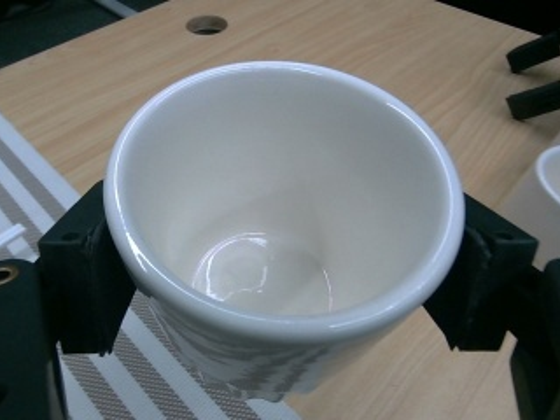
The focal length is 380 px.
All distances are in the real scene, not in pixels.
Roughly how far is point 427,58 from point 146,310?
0.379 meters

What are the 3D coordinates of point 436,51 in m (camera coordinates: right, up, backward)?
(0.169, 0.173, -0.429)

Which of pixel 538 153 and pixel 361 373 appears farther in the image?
pixel 538 153

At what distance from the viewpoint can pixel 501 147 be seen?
33.6 centimetres

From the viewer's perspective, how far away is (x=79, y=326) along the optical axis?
0.222ft

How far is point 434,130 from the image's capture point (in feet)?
1.132

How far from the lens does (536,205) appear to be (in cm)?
21.8

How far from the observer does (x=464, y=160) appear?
0.323m

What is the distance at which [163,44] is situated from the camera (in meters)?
0.416

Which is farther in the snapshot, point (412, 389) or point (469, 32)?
point (469, 32)

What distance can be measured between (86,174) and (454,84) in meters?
0.353

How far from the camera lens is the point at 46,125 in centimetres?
32.4

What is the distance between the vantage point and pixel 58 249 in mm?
62

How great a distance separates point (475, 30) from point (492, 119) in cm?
16.9

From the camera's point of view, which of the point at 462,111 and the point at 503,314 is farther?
the point at 462,111

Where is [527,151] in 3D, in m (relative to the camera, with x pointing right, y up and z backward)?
(0.205, 0.049, -0.335)

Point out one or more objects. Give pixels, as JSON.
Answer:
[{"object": "white ceramic cup", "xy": [282, 217]}]

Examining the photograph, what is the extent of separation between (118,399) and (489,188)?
0.965 ft
